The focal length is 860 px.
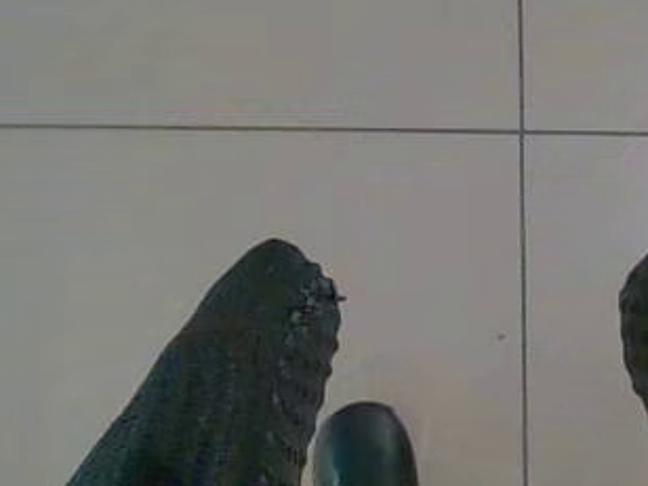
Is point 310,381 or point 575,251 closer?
point 310,381

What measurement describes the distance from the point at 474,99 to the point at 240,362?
24.58 inches

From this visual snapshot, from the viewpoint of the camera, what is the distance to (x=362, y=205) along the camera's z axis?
26.32 inches

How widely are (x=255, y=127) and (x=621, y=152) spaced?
29.5cm

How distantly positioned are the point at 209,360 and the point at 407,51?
0.634m

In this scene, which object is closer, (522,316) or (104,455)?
(104,455)

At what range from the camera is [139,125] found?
27.25 inches

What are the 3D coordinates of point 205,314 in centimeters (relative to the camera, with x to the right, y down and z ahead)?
(-1.2, 0.7, 8.6)

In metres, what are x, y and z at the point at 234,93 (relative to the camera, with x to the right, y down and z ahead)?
(-0.071, -0.120, 0.690)

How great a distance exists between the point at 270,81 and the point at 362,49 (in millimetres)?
79

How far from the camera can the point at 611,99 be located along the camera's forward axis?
2.184 ft

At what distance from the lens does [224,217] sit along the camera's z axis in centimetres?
67.5

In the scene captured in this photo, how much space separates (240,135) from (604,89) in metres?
0.297

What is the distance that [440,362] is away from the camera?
650 mm

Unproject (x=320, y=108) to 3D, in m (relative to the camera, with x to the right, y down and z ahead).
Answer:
(-0.002, -0.108, 0.682)

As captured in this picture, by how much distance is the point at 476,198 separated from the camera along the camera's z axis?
0.662 meters

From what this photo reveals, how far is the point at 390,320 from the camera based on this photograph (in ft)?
2.154

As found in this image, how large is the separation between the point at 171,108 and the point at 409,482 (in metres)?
0.347

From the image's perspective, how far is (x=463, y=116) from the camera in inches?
26.46

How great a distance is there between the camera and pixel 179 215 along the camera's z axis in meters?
0.678
